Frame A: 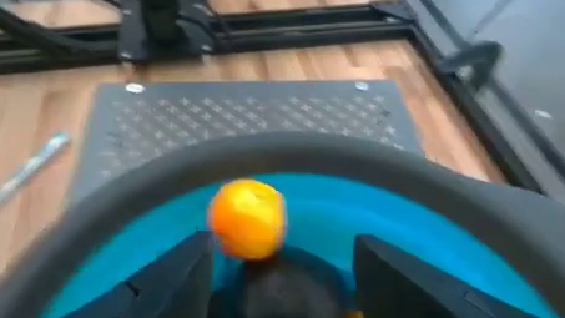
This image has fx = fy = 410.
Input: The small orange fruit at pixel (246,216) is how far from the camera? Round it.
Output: 14 centimeters.
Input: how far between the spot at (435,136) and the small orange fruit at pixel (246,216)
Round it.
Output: 43 centimeters.
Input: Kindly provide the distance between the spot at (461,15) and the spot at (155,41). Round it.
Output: 226 centimeters.
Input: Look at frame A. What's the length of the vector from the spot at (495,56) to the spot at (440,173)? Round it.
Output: 49 centimeters.
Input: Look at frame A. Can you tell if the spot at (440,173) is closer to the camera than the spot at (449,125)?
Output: Yes.
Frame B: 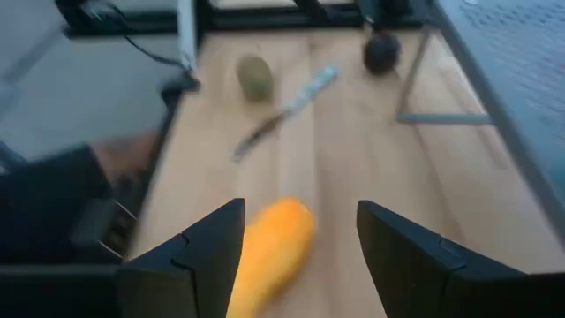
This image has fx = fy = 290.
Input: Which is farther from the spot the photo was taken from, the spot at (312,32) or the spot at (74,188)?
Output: The spot at (312,32).
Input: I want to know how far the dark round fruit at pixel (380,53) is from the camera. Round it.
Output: 42 centimeters.
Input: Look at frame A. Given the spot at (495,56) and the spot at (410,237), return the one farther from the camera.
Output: The spot at (495,56).
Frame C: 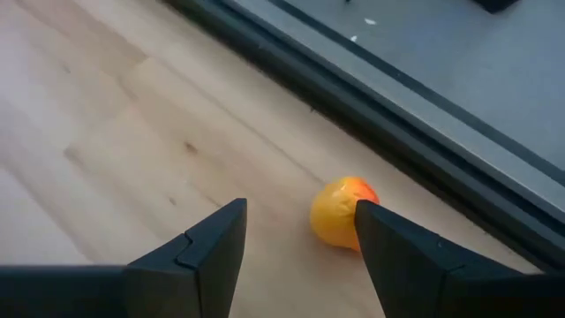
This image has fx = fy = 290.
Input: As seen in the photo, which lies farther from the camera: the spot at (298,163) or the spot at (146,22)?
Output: The spot at (146,22).
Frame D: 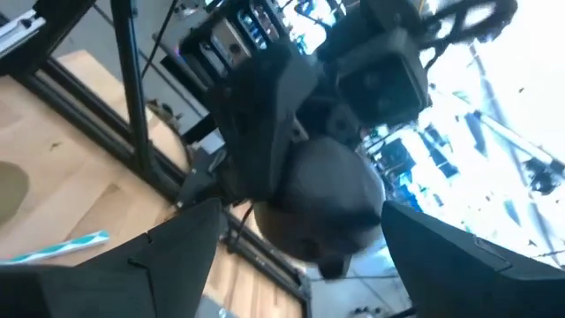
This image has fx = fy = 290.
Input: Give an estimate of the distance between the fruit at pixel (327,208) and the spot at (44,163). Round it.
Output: 43 centimeters.
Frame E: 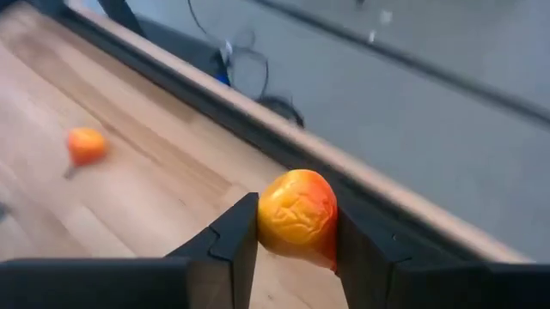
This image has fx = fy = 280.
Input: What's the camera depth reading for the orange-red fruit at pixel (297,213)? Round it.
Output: 9 centimeters.
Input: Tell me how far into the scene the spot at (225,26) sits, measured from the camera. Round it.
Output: 159 centimeters.
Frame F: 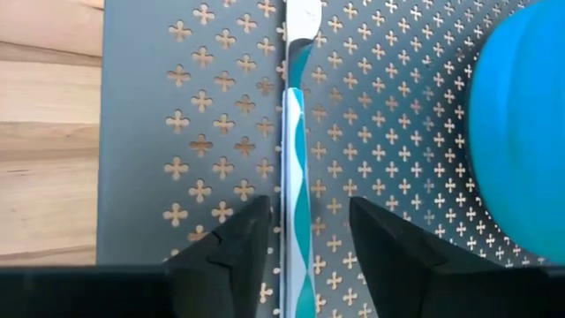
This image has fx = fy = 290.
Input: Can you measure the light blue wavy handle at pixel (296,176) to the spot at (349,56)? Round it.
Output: 6 centimeters.
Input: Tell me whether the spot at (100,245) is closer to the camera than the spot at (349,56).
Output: Yes.
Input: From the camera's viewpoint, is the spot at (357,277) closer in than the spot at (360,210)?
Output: No.
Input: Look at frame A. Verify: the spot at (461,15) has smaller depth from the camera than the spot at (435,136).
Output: No.
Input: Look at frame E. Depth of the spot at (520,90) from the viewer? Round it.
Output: 126 centimeters.
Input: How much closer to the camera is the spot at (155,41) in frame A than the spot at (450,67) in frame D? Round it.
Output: 365 centimeters.
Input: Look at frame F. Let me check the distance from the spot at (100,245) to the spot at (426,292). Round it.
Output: 9 centimeters.
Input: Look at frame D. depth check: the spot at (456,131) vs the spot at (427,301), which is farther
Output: The spot at (456,131).
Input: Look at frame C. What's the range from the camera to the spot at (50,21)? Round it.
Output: 18 centimeters.
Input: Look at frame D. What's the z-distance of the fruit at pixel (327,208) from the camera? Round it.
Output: 12 centimeters.
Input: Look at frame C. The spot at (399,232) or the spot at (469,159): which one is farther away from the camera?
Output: The spot at (469,159).
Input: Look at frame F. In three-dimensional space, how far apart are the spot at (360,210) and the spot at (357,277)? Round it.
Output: 5 centimeters.
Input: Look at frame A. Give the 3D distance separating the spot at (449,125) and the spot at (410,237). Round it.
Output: 40 centimeters.
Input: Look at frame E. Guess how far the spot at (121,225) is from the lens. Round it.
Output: 24 centimeters.
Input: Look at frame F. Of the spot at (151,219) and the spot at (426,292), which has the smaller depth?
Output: The spot at (426,292).
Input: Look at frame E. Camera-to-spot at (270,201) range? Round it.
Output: 9 centimeters.
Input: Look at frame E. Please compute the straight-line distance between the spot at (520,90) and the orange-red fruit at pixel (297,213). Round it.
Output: 166 centimeters.
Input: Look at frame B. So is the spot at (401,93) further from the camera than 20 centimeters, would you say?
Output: Yes.
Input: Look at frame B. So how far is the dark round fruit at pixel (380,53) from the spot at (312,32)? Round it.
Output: 17 centimeters.
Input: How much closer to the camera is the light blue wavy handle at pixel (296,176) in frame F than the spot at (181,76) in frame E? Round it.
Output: 18 centimeters.
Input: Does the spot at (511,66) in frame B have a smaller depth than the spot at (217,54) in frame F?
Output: No.
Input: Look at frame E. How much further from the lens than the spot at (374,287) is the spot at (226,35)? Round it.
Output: 149 centimeters.
